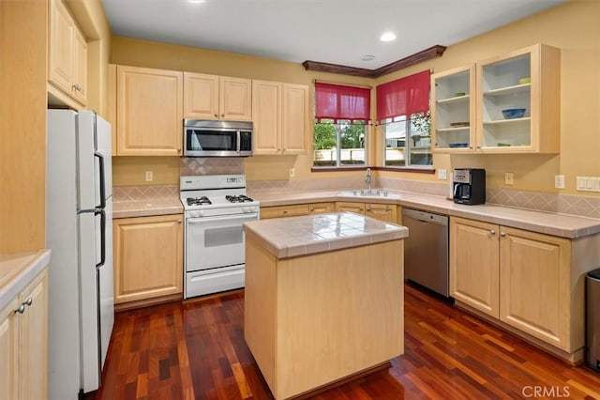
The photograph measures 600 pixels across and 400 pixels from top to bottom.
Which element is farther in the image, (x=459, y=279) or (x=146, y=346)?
(x=459, y=279)

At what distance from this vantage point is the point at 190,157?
3.79m

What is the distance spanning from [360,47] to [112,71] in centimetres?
257

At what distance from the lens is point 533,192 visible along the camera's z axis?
3.05 m

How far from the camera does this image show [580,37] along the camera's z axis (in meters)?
2.70

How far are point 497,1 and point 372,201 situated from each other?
82.7 inches

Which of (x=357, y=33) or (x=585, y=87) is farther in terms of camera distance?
(x=357, y=33)

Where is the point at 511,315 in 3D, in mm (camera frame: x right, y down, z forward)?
(1616, 885, 2668)

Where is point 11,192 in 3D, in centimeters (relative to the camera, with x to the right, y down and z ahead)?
(-135, -4, 164)

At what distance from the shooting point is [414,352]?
2.46 m

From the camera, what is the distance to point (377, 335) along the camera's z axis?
213 centimetres

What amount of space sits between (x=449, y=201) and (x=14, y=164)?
3487 millimetres

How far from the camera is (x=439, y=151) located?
3629 mm

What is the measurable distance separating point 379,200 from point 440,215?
757 mm

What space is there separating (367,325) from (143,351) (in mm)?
1610

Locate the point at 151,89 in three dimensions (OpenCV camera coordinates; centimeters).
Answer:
(-145, -107, 339)

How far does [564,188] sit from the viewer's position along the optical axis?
2.83 meters

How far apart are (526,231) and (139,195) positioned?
11.6 feet

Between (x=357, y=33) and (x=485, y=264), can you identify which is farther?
(x=357, y=33)

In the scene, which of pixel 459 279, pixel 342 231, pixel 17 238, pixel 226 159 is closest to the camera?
pixel 17 238

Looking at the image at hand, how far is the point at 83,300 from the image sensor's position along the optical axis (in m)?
1.93

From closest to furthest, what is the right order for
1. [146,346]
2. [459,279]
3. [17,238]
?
[17,238] < [146,346] < [459,279]

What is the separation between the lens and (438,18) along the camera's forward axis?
3.12 metres
